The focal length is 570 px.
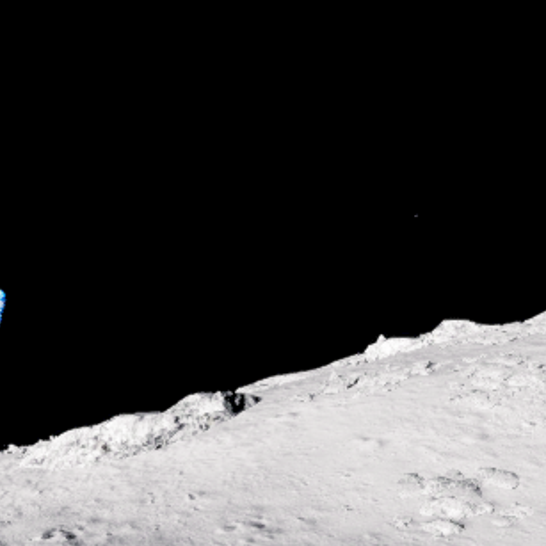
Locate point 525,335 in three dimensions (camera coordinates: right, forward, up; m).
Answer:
(18.58, 40.49, -4.75)

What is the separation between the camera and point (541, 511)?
59.7 ft

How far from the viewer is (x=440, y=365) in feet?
123

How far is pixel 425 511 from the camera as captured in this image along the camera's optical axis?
19221 mm

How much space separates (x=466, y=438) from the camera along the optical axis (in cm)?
2536

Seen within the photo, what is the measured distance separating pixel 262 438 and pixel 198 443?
4.60m

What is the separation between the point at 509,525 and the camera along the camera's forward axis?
57.9 feet

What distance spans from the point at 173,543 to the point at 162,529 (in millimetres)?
1702

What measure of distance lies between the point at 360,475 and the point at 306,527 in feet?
15.2

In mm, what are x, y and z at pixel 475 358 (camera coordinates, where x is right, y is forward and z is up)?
(13288, 36151, -5723)

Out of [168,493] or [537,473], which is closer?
[537,473]

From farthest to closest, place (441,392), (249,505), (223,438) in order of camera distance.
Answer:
1. (223,438)
2. (441,392)
3. (249,505)

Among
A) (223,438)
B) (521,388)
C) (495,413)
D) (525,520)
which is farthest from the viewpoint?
(223,438)

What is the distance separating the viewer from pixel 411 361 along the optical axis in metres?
41.3

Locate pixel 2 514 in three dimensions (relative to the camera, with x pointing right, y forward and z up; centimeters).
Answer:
(-1263, 2741, -1155)

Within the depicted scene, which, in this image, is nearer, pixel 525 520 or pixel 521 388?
pixel 525 520

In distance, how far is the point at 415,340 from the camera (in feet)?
166

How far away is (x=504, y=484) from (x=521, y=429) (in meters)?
5.46

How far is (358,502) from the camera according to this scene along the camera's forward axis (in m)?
21.5

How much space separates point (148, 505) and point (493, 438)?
15.5 m

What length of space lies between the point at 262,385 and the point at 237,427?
42.6 feet

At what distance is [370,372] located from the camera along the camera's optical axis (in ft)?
128

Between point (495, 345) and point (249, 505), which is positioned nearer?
point (249, 505)
